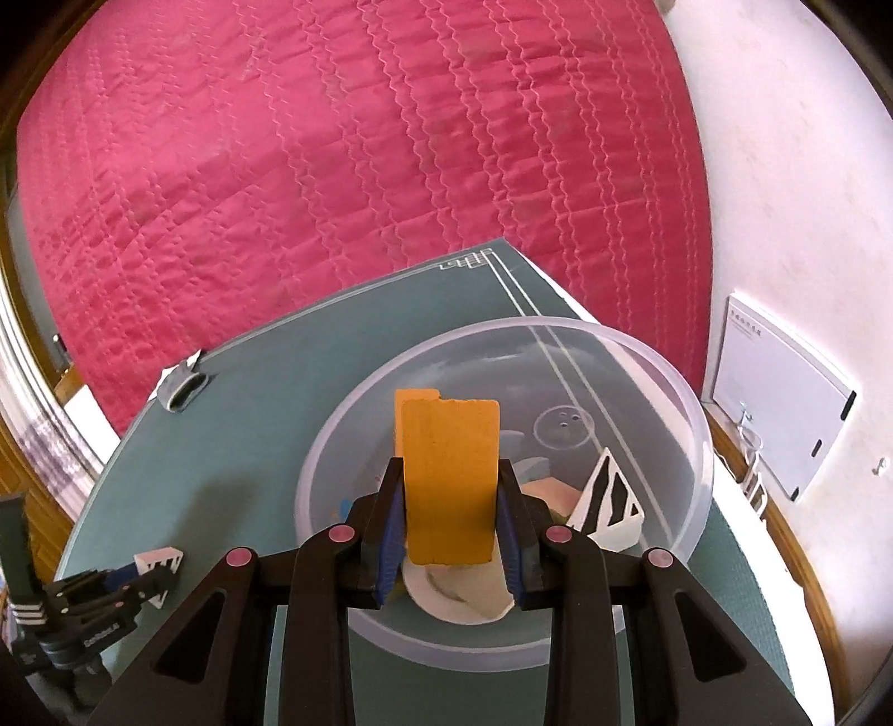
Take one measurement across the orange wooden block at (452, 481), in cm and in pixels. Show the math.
True span ≈ 2.9 cm
Opposite edges: (404, 481), (497, 481)
Span in the image = 497 - 404 = 93 px
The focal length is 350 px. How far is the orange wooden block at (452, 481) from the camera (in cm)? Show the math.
Depth = focal length · true span / span in the image = 350 · 2.9 / 93 = 10.9 cm
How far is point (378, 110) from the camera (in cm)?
41.7
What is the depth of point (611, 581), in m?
0.063
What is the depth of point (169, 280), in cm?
51.4
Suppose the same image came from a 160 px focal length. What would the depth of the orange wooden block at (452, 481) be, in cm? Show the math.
Depth = focal length · true span / span in the image = 160 · 2.9 / 93 = 5.0 cm
